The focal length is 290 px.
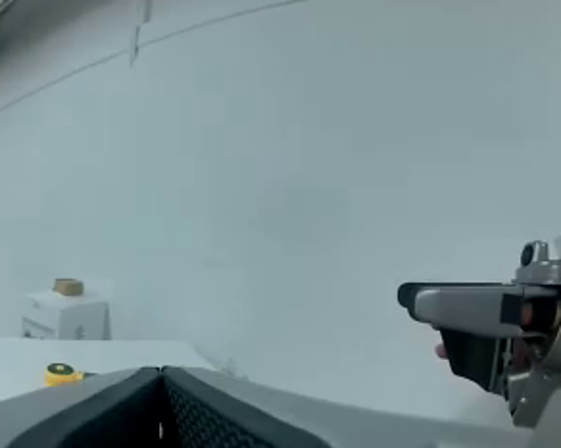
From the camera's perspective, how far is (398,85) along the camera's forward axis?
3.444ft

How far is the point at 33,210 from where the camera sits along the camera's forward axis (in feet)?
4.30

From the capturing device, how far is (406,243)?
100.8cm

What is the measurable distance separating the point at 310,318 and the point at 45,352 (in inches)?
34.76

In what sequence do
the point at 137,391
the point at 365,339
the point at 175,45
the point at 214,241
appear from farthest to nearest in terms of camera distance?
the point at 175,45, the point at 214,241, the point at 365,339, the point at 137,391

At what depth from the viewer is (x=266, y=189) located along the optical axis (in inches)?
42.99

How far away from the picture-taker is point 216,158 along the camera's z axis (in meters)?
1.14

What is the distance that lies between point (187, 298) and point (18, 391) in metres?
0.72

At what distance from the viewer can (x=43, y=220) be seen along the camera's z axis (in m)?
1.29

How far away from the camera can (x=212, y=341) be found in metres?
1.06

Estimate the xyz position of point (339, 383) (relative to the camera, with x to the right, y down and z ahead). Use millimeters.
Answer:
(230, 543, 992)

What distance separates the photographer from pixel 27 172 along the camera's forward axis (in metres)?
1.35

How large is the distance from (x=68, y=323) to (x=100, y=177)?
735 millimetres

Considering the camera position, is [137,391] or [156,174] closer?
[137,391]

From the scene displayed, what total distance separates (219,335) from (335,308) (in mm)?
430

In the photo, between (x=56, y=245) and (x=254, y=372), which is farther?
(x=56, y=245)

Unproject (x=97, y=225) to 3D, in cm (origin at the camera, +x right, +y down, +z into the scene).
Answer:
(-87.4, 1.1, 121.0)

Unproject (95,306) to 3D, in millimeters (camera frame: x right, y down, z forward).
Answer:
(-795, 386, 1078)

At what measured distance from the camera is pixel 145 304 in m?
1.13

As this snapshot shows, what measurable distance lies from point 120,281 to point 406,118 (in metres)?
1.33

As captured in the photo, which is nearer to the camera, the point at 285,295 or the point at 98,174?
the point at 285,295

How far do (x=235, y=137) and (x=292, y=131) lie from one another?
224 millimetres

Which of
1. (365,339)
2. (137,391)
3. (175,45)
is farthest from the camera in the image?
(175,45)
